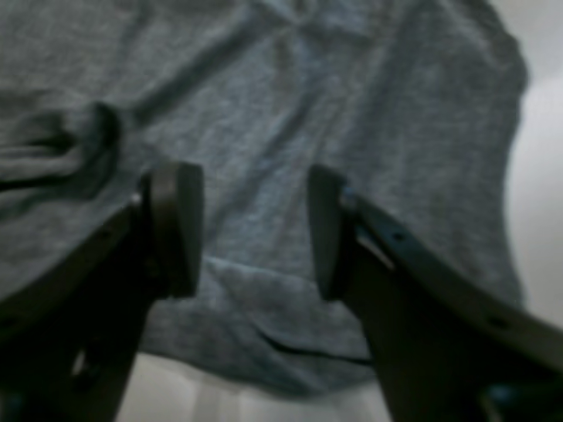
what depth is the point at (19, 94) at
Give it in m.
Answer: ~0.161 meters
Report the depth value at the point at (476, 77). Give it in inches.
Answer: ~8.7 inches
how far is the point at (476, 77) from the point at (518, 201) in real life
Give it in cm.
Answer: ~8.4 centimeters
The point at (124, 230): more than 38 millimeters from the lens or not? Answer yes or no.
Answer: Yes
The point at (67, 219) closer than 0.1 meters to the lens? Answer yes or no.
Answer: No
